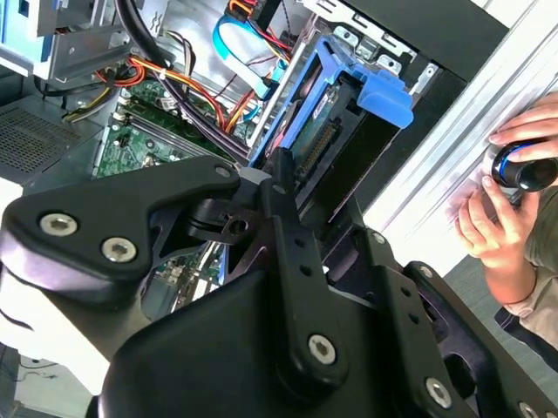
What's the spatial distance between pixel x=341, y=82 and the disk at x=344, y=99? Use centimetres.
0.8cm
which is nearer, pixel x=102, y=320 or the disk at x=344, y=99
Pixel x=102, y=320
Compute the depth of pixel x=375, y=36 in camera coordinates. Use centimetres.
21.3cm
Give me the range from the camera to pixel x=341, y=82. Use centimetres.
12.9cm
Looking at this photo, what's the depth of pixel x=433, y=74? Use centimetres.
22.3cm
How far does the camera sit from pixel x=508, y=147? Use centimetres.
39.8cm
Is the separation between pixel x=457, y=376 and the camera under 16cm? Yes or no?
Yes
